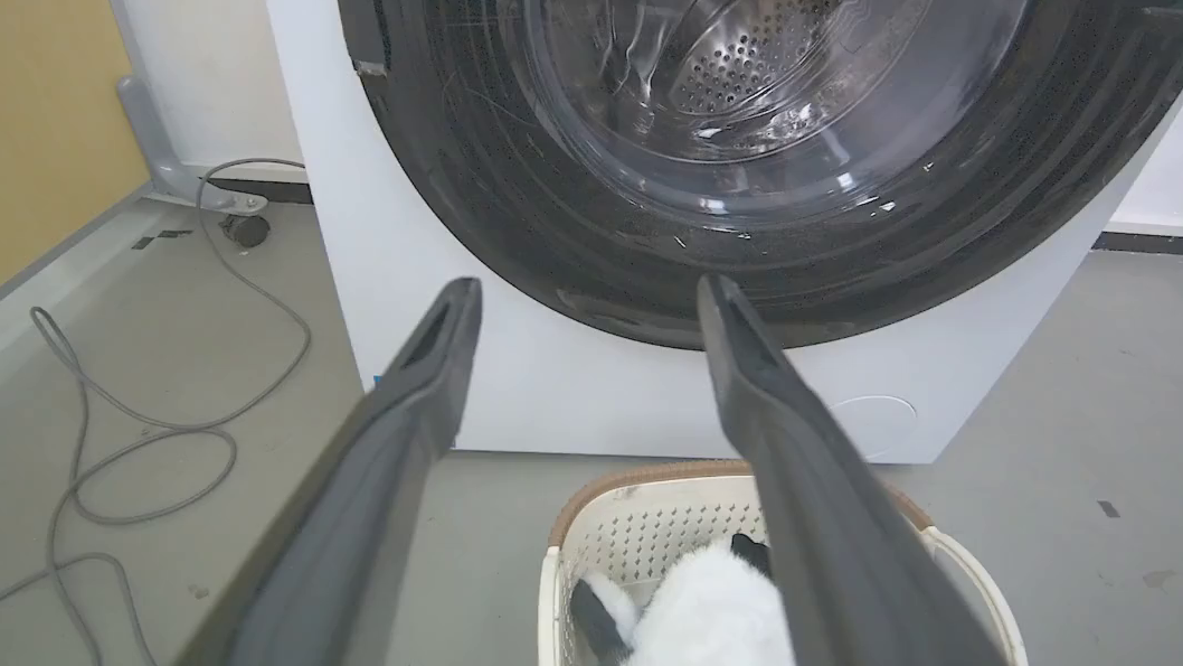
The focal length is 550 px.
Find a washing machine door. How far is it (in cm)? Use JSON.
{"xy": [785, 252], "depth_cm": 41.4}
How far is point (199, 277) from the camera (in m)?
0.83
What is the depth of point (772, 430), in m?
0.07
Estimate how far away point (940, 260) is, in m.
0.40
